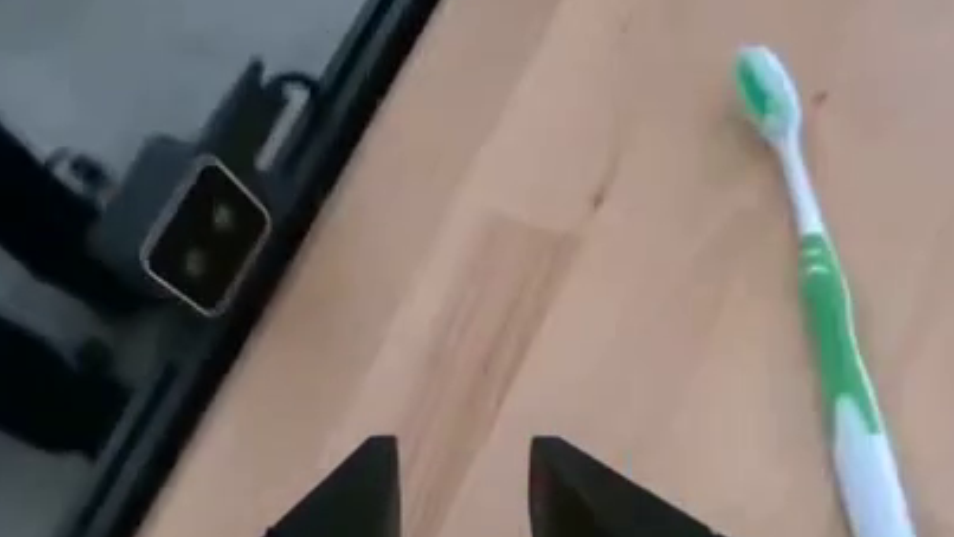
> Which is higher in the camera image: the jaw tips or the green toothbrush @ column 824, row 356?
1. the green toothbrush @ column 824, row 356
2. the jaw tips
1. the green toothbrush @ column 824, row 356
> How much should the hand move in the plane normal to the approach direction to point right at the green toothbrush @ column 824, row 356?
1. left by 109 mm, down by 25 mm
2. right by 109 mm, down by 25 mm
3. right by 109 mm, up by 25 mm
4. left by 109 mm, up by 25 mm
2. right by 109 mm, down by 25 mm
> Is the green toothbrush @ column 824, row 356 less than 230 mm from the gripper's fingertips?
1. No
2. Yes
2. Yes
